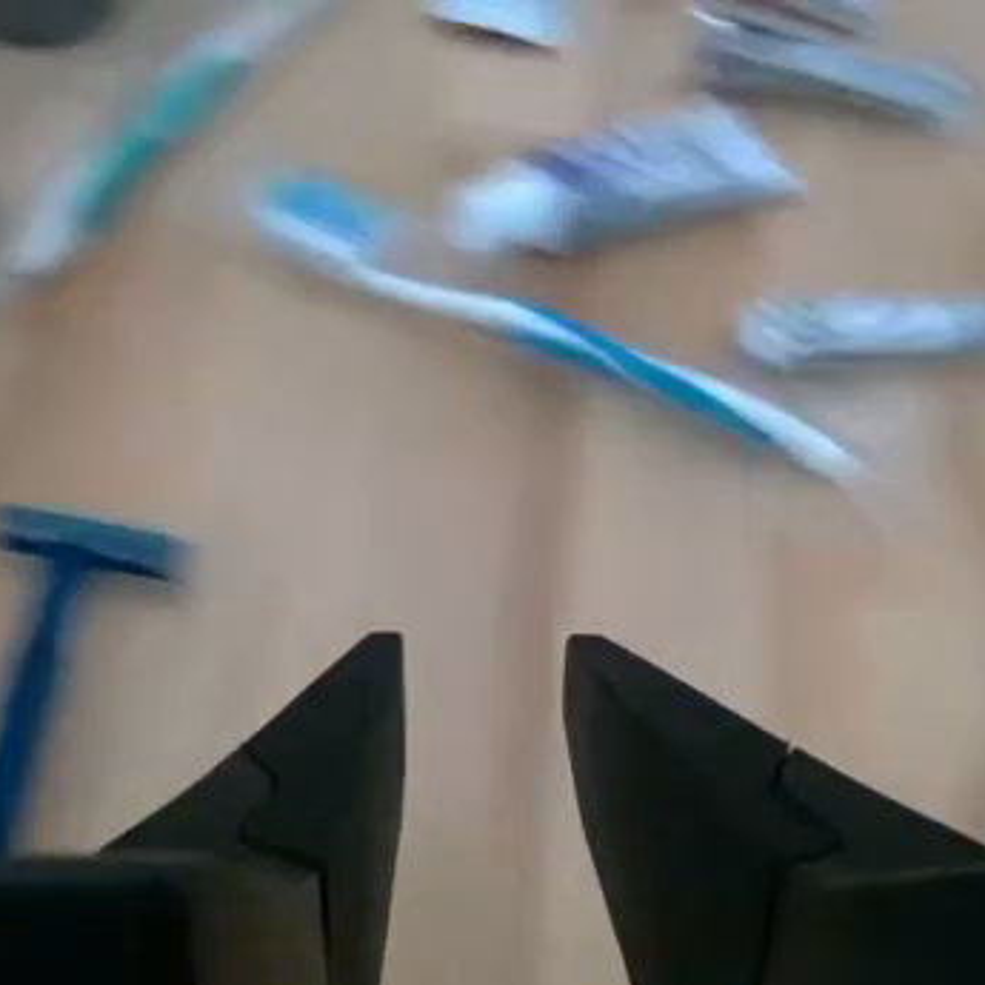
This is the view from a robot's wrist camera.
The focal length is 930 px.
the blue razor at (41, 655) fingertip range: 12.1 centimeters
wrist-cam TCP alignment to the toothbrush at (546, 324): right 2.4 centimeters and up 2.4 centimeters
tool tip to the toothbrush at (546, 324) along axis: 13.3 centimeters
